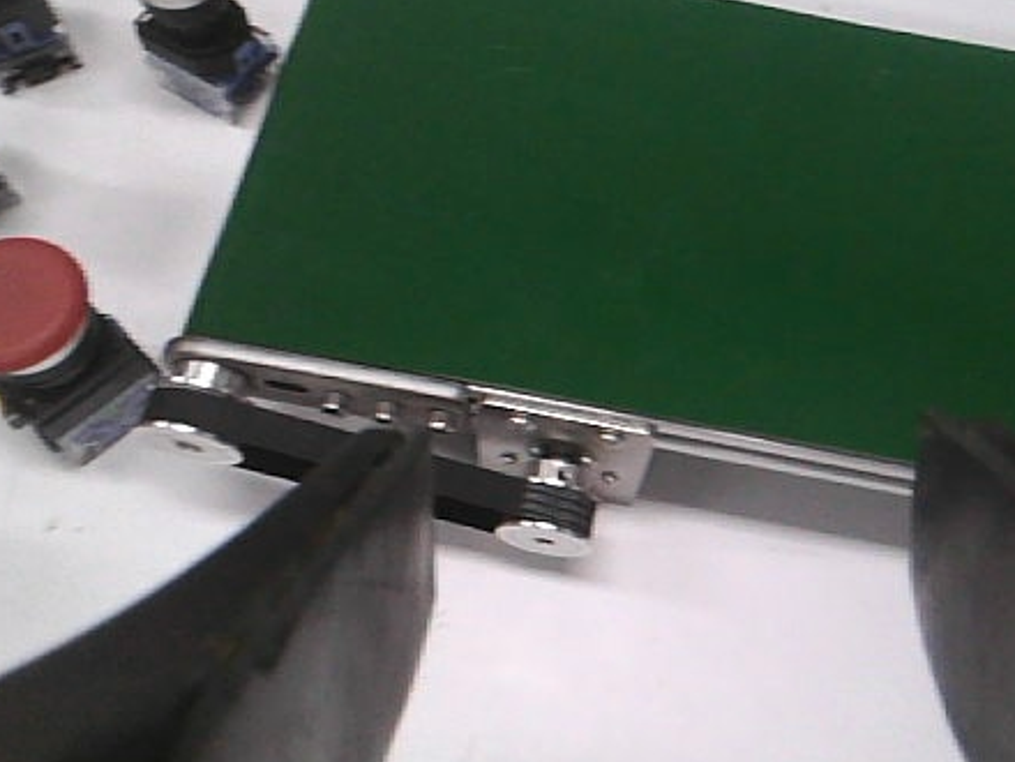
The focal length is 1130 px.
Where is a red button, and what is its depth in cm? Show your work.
Location: (12, 299)
Endpoints: (12, 238), (12, 370)
Apparent span = 370 − 238 = 132 px
Physical span ≈ 3.6 cm
Depth = focal length × physical span / apparent span = 1130 × 3.6 / 132 = 30.8 cm
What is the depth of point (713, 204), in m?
0.337
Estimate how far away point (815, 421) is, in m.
0.308
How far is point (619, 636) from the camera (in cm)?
34.4
